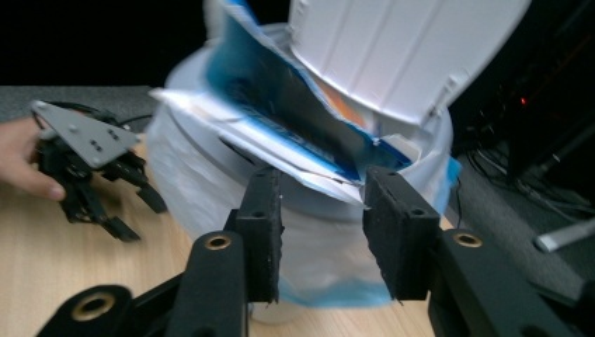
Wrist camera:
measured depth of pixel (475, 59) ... 217 mm.
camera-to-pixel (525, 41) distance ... 1293 mm.
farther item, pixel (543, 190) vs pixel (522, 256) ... Pixel (543, 190).
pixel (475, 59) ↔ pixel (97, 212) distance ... 382 mm.
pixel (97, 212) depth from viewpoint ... 328 mm.
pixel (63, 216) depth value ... 368 mm.
